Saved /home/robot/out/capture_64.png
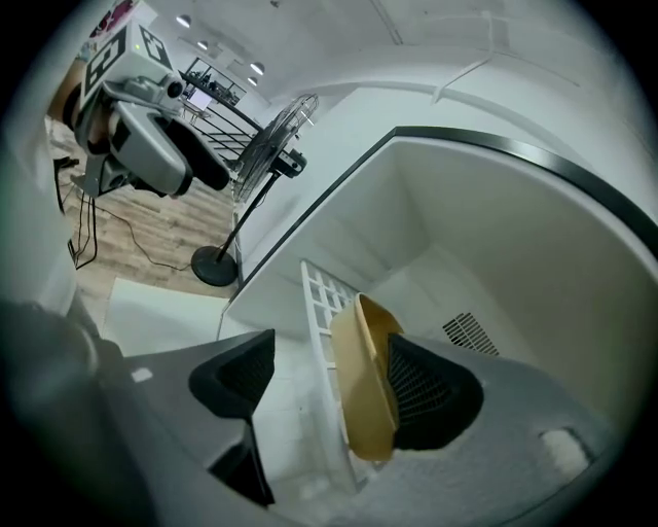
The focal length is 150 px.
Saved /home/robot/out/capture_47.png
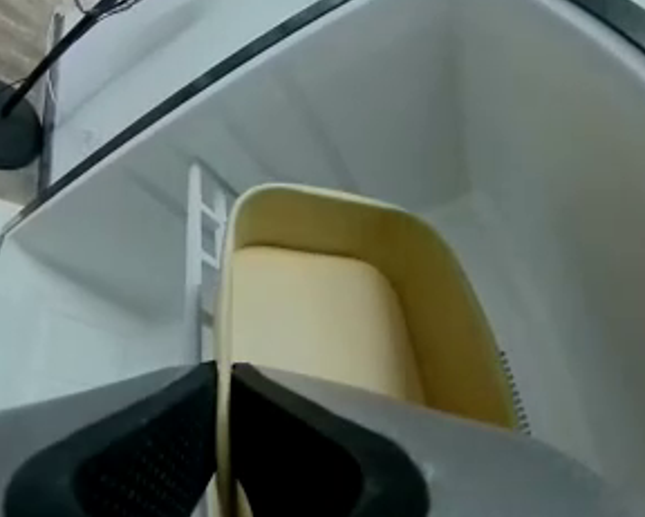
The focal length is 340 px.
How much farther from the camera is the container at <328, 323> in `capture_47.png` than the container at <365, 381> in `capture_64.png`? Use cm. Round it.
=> 7cm
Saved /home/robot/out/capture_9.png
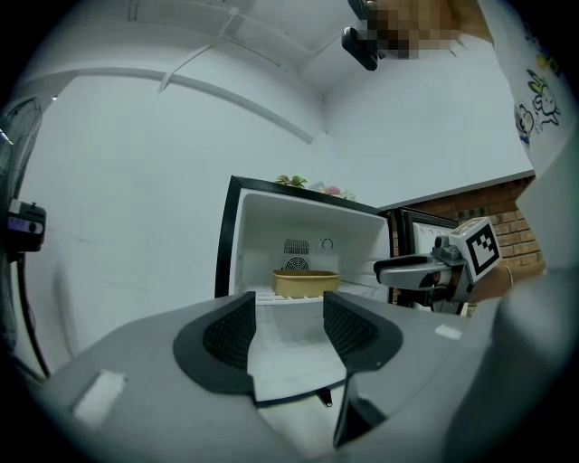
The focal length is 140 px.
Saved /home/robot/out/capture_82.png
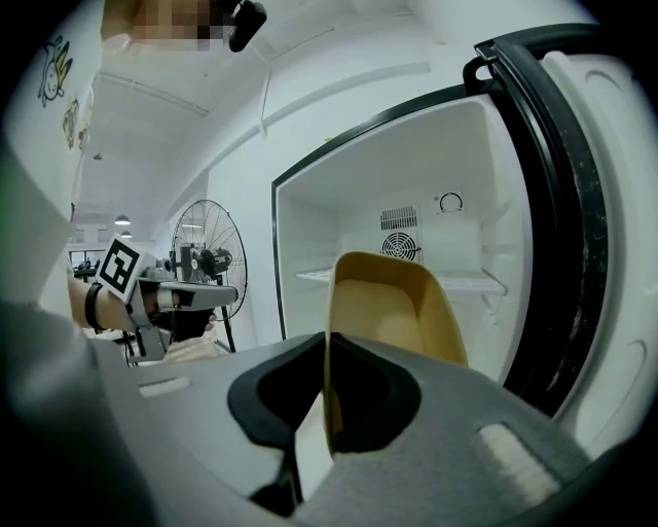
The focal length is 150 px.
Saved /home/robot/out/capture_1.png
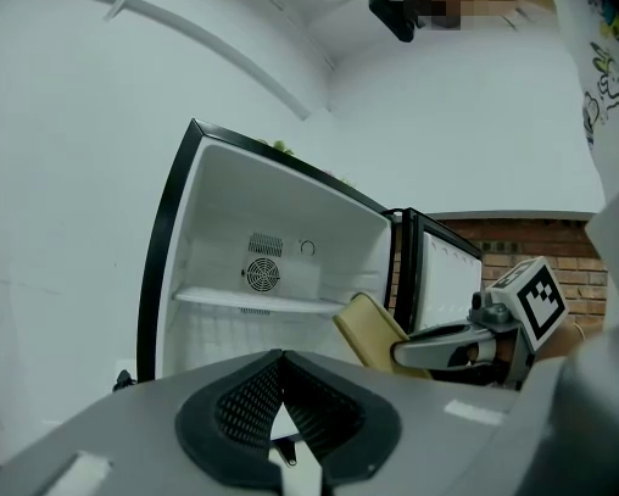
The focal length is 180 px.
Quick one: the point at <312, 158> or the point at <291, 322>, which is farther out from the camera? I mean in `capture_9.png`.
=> the point at <312, 158>
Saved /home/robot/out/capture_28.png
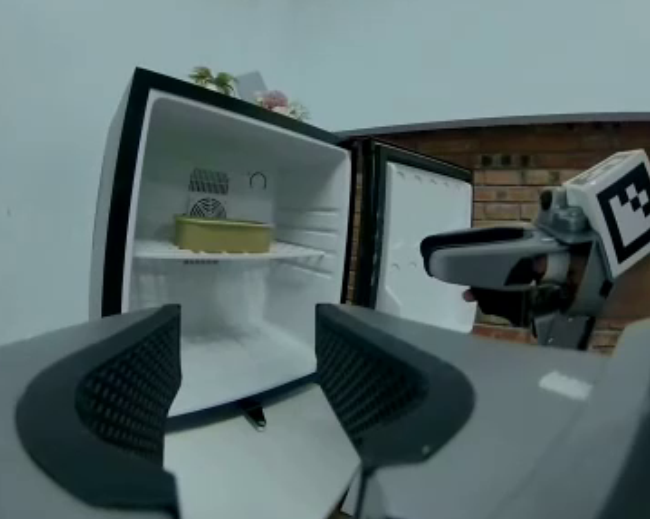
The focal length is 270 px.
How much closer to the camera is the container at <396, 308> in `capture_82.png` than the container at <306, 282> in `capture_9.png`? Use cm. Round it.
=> 13cm
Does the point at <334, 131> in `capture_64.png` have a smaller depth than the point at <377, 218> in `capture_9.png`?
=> nope
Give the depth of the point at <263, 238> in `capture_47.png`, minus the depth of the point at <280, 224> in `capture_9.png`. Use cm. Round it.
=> -25cm
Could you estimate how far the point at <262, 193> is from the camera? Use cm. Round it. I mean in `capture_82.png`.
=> 99cm
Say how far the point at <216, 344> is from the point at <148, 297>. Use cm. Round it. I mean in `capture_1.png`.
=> 27cm
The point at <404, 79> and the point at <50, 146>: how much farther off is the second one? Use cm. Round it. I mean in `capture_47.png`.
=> 79cm
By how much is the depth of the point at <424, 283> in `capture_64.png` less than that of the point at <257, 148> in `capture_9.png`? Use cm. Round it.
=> 56cm
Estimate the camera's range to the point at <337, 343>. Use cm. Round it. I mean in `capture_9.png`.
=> 7cm
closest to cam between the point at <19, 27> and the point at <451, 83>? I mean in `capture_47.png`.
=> the point at <451, 83>
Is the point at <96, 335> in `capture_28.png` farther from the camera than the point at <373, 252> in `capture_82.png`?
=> nope
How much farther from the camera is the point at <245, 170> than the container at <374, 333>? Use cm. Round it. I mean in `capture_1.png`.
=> 5cm
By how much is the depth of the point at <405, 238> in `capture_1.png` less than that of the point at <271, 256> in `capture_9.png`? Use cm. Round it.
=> 7cm
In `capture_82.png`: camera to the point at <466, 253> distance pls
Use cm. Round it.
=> 25cm
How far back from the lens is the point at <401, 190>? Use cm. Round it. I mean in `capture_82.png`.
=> 32cm
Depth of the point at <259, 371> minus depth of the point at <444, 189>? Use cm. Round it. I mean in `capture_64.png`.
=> -6cm
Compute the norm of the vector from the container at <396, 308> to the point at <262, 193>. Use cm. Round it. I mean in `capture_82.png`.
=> 112cm
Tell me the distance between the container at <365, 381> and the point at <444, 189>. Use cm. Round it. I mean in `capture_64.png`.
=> 19cm
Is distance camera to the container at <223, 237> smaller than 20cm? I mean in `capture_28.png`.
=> nope
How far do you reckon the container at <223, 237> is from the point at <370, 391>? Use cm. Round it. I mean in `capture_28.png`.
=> 35cm
